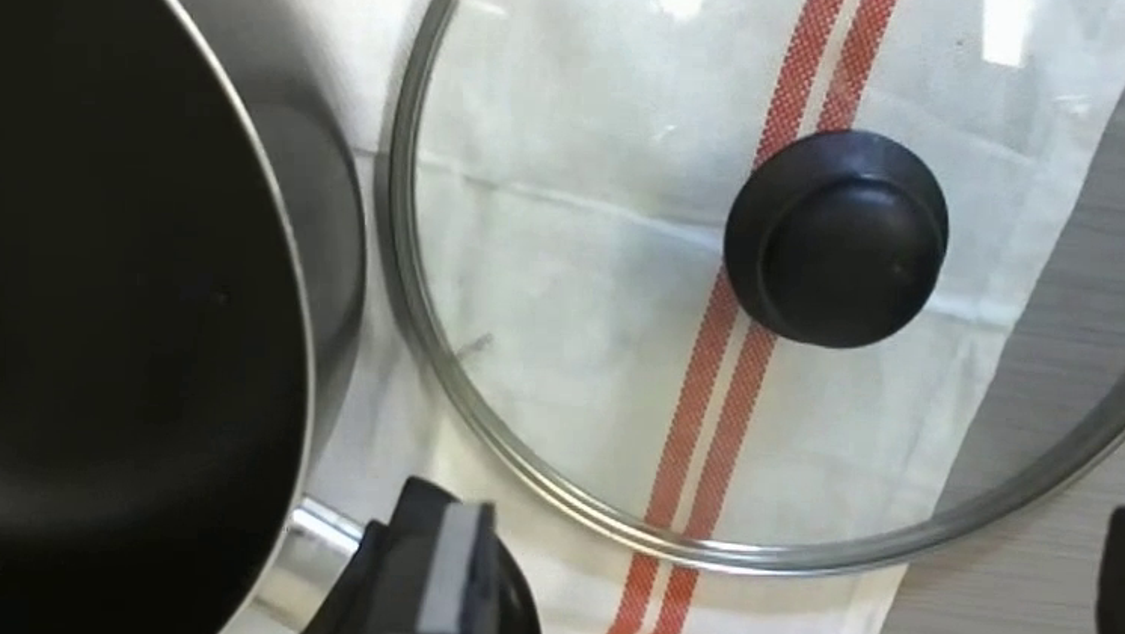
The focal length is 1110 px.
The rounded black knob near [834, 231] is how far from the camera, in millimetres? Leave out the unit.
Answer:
276
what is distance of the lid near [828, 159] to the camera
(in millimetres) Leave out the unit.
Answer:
281
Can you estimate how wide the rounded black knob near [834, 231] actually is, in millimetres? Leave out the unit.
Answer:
56
